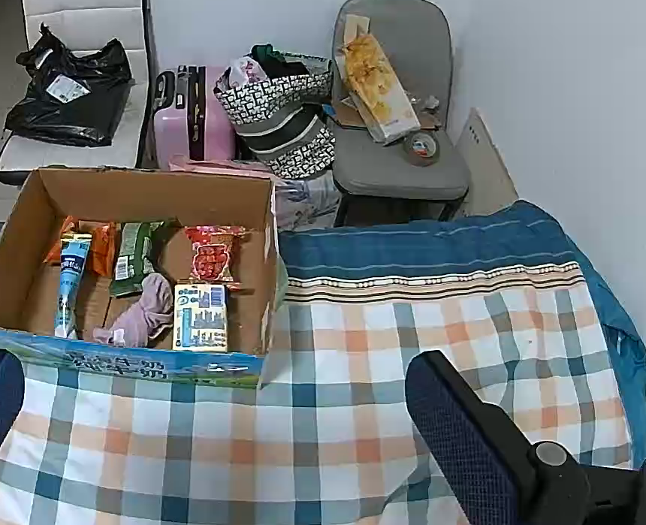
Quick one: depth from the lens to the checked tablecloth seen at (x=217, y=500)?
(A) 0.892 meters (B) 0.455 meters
B
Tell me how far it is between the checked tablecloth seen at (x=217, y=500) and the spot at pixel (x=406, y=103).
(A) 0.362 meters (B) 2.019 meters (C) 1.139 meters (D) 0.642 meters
C
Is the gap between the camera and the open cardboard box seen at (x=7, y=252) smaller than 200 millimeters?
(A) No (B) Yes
A
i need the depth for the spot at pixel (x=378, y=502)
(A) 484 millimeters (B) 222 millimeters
A
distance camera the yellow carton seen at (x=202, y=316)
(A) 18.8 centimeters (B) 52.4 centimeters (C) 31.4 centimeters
B
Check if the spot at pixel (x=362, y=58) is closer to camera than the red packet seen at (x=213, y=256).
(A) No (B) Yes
A
